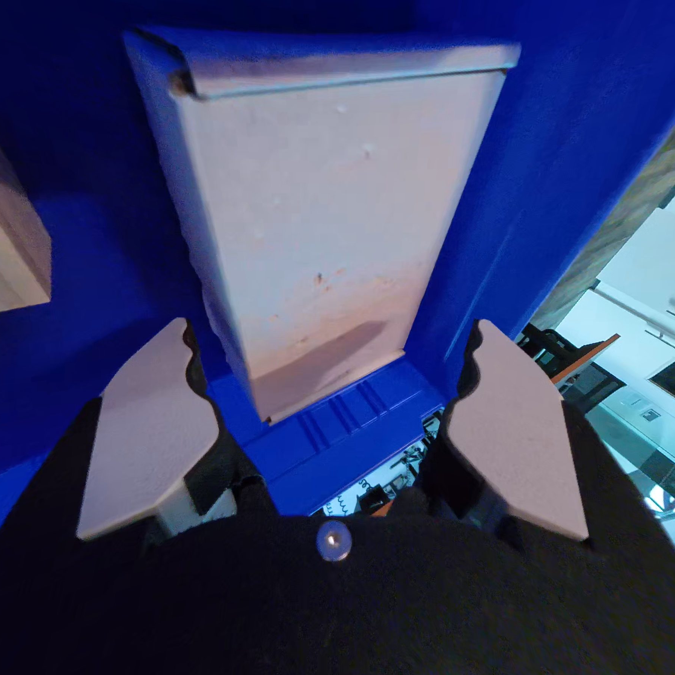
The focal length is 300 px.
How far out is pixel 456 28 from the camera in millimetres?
112

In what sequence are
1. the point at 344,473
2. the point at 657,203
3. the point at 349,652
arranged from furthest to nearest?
the point at 657,203
the point at 344,473
the point at 349,652

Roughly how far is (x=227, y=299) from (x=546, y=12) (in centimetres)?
13.3

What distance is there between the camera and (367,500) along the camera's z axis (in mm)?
1491

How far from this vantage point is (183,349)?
0.325 feet

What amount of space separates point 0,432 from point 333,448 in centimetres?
16.7

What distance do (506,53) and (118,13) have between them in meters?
0.110

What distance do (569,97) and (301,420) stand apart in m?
0.191

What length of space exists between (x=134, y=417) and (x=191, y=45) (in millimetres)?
85

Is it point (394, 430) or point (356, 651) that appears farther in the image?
point (394, 430)

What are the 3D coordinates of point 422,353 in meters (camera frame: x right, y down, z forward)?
(0.059, 0.011, 0.213)

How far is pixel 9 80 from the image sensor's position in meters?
0.078

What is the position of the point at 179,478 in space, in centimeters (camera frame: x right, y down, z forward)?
(-3.3, 2.9, 6.2)

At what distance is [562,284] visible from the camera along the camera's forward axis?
329.2 cm

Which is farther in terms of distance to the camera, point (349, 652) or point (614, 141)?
point (614, 141)

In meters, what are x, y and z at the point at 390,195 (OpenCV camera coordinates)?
(0.018, -0.050, 0.106)

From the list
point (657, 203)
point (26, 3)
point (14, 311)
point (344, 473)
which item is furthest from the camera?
point (657, 203)

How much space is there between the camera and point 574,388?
2.608m

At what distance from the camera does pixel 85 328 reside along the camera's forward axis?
5.23 inches

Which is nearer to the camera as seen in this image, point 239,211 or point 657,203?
point 239,211

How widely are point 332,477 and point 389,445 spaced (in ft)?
0.133

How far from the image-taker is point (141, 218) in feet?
0.380

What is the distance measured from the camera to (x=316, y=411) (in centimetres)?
20.1
